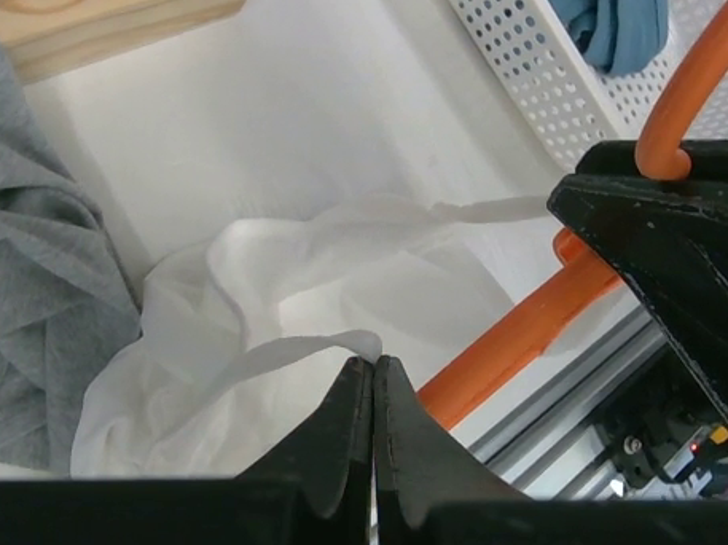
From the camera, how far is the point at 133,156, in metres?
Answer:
The depth is 0.330 m.
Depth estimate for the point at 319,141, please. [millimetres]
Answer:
Around 379 mm.
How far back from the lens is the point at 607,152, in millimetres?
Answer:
153 mm or so.
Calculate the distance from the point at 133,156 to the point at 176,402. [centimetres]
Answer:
Straight line: 13.4 cm.
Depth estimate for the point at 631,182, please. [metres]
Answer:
That's 0.140 m.
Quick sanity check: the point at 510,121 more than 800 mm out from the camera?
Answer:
no
